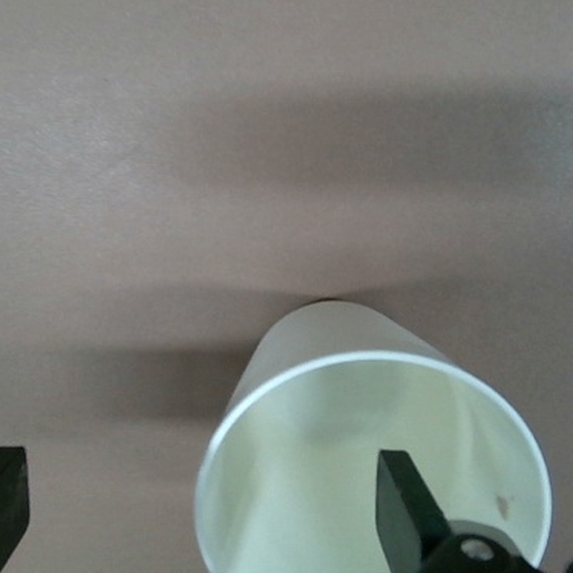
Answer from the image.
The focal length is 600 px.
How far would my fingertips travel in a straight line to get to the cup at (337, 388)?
about 64 mm
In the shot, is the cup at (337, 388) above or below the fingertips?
above
